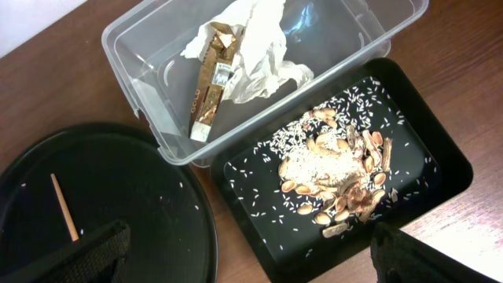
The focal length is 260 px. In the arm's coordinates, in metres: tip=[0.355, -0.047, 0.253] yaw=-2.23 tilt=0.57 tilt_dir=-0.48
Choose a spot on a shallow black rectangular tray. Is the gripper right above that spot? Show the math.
Shallow black rectangular tray: at (297, 255)
Where the gripper would land: (271, 191)
Gap right in the image ≈ 0.034 m
Gap up in the image ≈ -0.084 m
Image right, in the arm's axes = (cos(yaw), sin(yaw)) = (cos(-2.23), sin(-2.23)) = (-0.612, -0.790)
Image up, in the arm's axes = (-sin(yaw), cos(yaw)) = (0.790, -0.612)
Move = gap right · image right + gap up · image up = 0.034 · (-0.612, -0.790) + (-0.084) · (0.790, -0.612) = (-0.087, 0.025) m
Target = tip + move = (0.355, -0.047) + (-0.087, 0.025) = (0.268, -0.022) m
Length of the move = √((-0.087)² + 0.025²) = 0.091 m
Lined up (within 0.02 m)? 0.091 ≥ 0.02, so no
